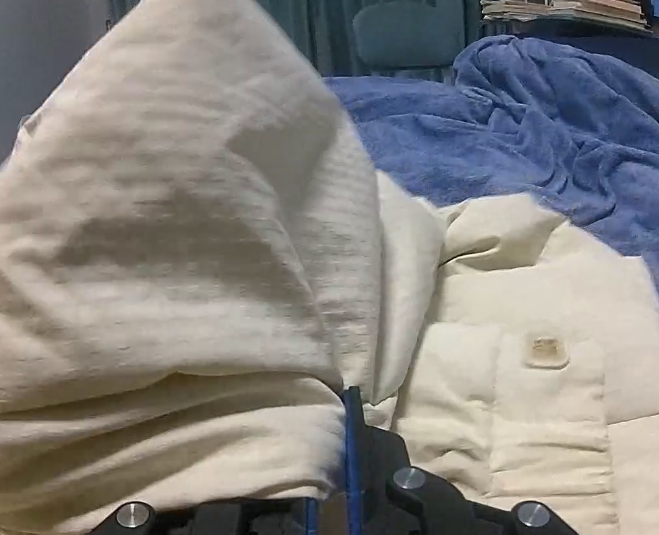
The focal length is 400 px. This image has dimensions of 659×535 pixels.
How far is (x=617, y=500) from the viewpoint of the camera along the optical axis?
0.110 m

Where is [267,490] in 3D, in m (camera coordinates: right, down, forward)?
(-0.013, 0.047, 0.074)

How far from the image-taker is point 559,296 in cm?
22.1

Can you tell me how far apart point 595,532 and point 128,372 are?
0.170m

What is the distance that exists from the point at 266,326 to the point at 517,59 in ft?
2.750

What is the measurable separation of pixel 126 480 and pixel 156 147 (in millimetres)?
80

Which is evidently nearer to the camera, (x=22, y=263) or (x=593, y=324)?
(x=22, y=263)

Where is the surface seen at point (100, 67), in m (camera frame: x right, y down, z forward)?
(-0.061, -0.056, 0.085)

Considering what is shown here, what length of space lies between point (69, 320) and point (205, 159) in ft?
0.170

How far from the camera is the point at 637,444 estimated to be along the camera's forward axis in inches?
4.98

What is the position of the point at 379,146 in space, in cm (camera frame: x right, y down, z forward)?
(8.0, -19.6, 62.3)

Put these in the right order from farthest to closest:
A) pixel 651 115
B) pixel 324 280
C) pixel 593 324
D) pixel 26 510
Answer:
pixel 651 115
pixel 593 324
pixel 324 280
pixel 26 510

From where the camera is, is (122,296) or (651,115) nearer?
(122,296)

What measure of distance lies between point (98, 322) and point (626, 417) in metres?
0.208

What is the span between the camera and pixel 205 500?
71 millimetres

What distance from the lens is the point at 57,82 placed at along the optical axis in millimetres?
1819

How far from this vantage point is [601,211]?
1.458ft

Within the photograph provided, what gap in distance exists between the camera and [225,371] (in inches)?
3.49

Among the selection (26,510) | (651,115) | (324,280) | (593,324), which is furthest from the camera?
(651,115)

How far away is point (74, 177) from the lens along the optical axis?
0.079 m

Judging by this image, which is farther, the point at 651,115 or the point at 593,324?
the point at 651,115

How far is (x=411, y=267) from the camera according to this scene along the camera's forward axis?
202 millimetres

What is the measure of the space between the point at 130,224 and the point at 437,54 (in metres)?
1.459
